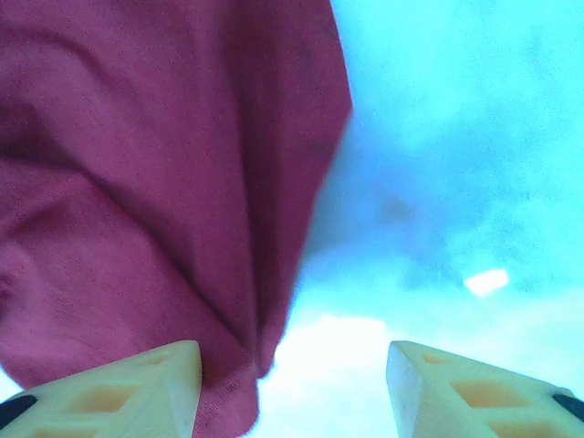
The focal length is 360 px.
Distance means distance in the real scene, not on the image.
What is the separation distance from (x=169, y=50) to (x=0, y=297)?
3.88 inches

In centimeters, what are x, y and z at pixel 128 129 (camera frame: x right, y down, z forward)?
(-5.2, -3.0, 11.3)

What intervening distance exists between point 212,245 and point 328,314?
0.04 m

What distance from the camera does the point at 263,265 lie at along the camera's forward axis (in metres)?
0.12

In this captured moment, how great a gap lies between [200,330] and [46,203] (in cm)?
6.4

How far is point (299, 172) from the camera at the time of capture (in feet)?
0.36

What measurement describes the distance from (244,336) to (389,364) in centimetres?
4.7

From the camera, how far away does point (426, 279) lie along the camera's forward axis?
4.36 inches

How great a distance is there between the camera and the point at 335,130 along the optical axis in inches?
4.12

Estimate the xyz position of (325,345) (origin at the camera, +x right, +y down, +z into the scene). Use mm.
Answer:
(11, 41, 119)

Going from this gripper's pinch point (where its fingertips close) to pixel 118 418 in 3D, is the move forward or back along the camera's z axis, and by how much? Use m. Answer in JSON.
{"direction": "back", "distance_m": 0.035}

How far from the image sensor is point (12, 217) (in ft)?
0.37

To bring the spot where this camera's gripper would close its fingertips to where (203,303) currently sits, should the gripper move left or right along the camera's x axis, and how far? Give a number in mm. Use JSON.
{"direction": "left", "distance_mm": 29}

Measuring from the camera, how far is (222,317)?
11.7 cm

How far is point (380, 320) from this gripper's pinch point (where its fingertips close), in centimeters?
3.6

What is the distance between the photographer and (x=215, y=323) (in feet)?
0.38

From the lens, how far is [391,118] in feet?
0.34

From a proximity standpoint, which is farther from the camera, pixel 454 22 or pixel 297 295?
pixel 297 295

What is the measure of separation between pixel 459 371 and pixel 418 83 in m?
0.07

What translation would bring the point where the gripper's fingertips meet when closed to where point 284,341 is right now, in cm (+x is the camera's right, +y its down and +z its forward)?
(-0.3, 0.5, 2.9)

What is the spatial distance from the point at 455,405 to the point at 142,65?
0.12 metres

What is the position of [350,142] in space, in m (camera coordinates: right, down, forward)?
(0.017, -0.024, 0.105)

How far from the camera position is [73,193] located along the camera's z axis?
0.12 metres
